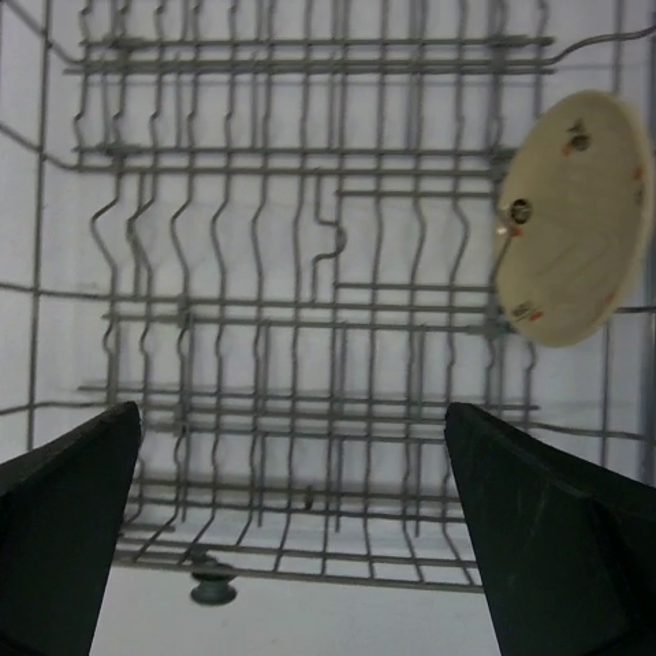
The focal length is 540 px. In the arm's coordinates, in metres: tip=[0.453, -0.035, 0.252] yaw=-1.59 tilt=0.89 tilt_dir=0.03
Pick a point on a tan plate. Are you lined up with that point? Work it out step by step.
Tan plate: at (578, 192)
Where the gripper would land if lowered straight down: (312, 379)
Offset right in the image ≈ 0.169 m
Offset up in the image ≈ 0.118 m
Image right, in the arm's axes = (cos(yaw), sin(yaw)) = (cos(-1.59), sin(-1.59)) = (-0.019, -1.000)
Image up, in the arm's axes = (-sin(yaw), cos(yaw)) = (1.000, -0.019)
Move = offset right · image right + offset up · image up = 0.169 · (-0.019, -1.000) + 0.118 · (1.000, -0.019) = (0.115, -0.171) m
Goal = tip + move = (0.453, -0.035) + (0.115, -0.171) = (0.568, -0.206) m
Length of the move = √(0.115² + (-0.171)²) = 0.206 m
Lined up (within 0.02 m)? 0.206 ≥ 0.02, so no
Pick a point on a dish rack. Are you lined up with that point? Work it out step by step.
Dish rack: at (243, 190)
Where the gripper would land if lowered straight down: (312, 379)
Offset right in the image ≈ -0.052 m
Offset up in the image ≈ 0.144 m
Image right, in the arm's axes = (cos(yaw), sin(yaw)) = (cos(-1.59), sin(-1.59)) = (-0.019, -1.000)
Image up, in the arm's axes = (-sin(yaw), cos(yaw)) = (1.000, -0.019)
Move = offset right · image right + offset up · image up = -0.052 · (-0.019, -1.000) + 0.144 · (1.000, -0.019) = (0.145, 0.049) m
Goal = tip + move = (0.453, -0.035) + (0.145, 0.049) = (0.598, 0.014) m
Length of the move = √(0.145² + 0.049²) = 0.153 m
Lined up (within 0.02 m)? 0.153 ≥ 0.02, so no
